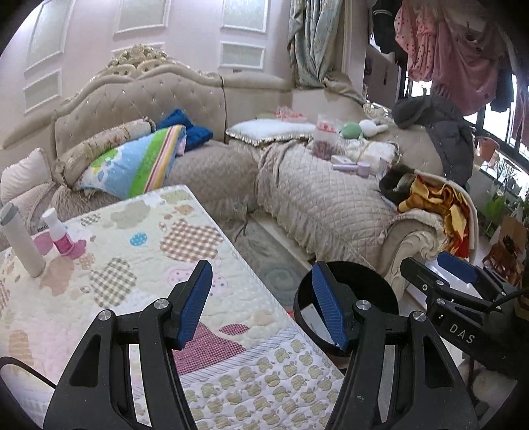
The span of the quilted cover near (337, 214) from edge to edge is 16.1 inches.
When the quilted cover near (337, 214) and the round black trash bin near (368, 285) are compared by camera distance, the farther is the quilted cover.
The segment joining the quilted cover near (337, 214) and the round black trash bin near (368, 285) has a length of 18.2 inches.
